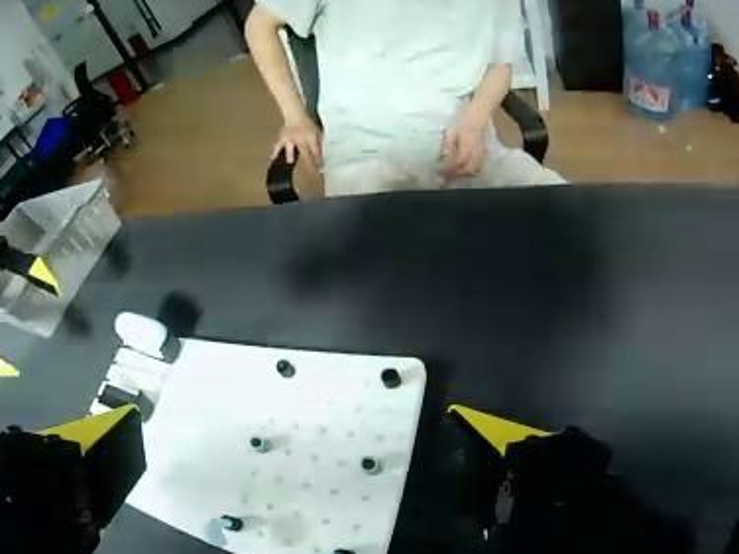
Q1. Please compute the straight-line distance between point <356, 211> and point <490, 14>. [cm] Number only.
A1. 50.1

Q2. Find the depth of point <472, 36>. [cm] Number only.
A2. 63.0

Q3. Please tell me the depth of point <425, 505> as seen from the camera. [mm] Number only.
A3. 224

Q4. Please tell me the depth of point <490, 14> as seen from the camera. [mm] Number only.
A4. 609

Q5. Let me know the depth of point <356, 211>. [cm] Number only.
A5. 41.1

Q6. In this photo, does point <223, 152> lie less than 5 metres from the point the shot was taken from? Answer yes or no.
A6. yes

